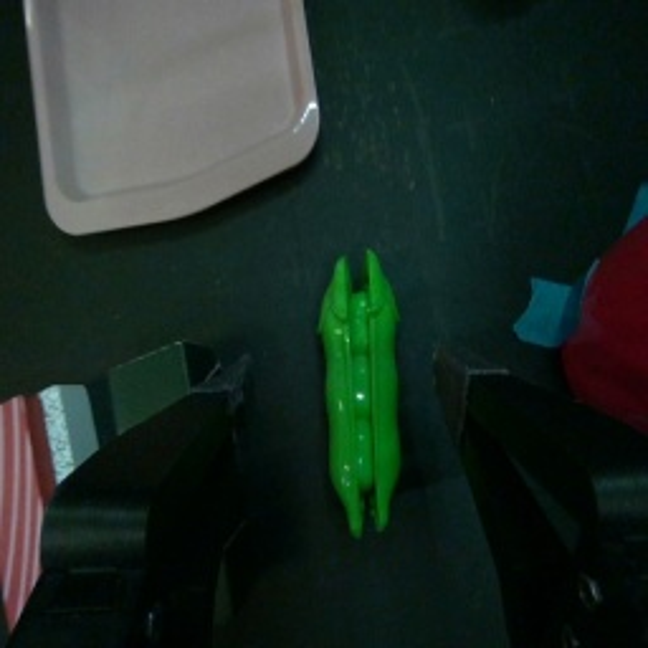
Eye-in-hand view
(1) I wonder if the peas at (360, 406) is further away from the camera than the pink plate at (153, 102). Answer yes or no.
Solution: No.
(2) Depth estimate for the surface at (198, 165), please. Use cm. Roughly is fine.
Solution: Seen from the camera, the surface at (198, 165) lies at a depth of 22 cm.
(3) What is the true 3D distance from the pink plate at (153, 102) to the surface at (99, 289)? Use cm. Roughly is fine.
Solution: The segment joining the pink plate at (153, 102) and the surface at (99, 289) has a length of 8 cm.
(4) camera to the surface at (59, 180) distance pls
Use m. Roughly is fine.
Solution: The distance between the lens and the surface at (59, 180) is 0.21 m.
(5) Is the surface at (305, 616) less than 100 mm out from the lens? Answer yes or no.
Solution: No.
